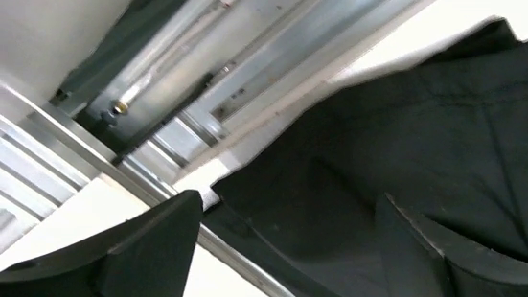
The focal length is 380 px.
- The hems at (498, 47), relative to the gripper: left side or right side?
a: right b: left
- a
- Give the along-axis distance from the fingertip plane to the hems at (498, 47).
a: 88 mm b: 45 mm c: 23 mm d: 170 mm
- b
